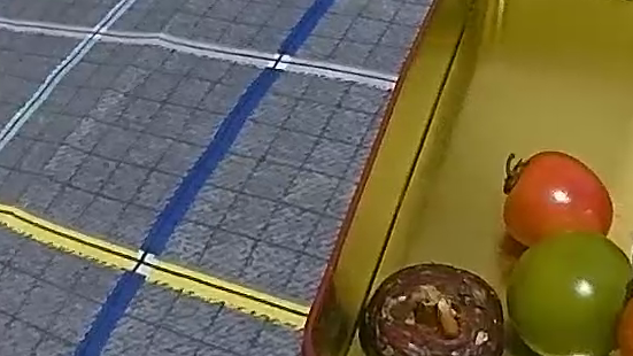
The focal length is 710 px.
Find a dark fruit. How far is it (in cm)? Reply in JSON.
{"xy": [430, 331], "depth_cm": 18.3}
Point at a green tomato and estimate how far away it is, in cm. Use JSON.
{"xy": [570, 278], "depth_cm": 18.2}
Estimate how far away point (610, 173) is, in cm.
24.4
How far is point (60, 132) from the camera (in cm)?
27.0
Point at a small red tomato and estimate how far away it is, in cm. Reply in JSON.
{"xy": [550, 191], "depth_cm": 20.5}
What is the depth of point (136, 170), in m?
0.256
